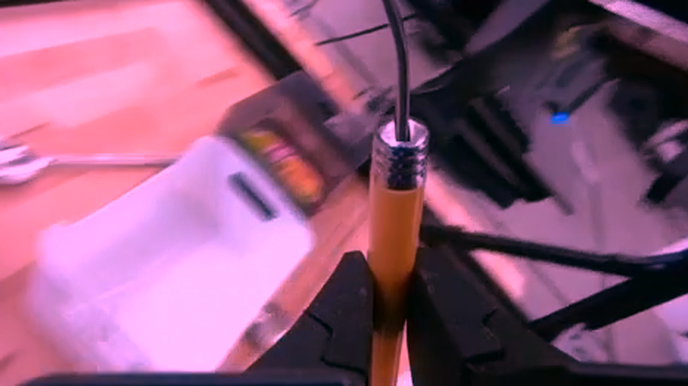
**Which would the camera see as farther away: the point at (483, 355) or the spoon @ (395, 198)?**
The farther one is the spoon @ (395, 198).

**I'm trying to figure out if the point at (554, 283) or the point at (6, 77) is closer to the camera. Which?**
The point at (6, 77), I think.

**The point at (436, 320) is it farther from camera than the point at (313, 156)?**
No.

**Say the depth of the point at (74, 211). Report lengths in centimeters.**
I'd estimate 39.0 centimeters.

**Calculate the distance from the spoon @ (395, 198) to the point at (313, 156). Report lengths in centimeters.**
Roughly 43.5 centimeters in a straight line.

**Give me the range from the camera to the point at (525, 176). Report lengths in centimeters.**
The point at (525, 176) sits about 111.1 centimeters away.

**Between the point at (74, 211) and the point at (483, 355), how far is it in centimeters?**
approx 40.8 centimeters

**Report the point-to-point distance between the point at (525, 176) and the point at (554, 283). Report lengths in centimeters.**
They're about 192.7 centimeters apart.

